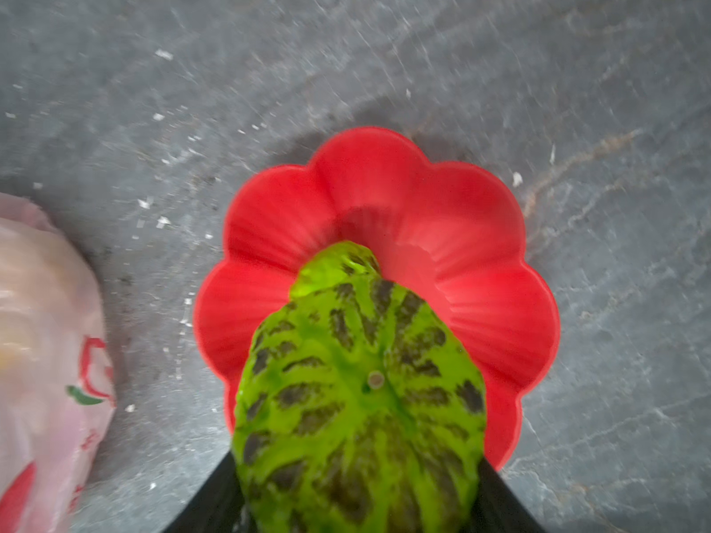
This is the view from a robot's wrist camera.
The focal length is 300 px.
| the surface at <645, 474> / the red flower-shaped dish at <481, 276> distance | 0.207 meters |
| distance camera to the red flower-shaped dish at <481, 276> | 0.226 meters |
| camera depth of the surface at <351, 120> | 0.260 meters |
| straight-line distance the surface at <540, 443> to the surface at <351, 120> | 0.304 meters |
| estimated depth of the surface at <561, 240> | 0.244 meters |
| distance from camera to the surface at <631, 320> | 0.240 meters |
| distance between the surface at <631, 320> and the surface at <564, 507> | 0.156 meters |
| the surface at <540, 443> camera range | 0.249 meters |
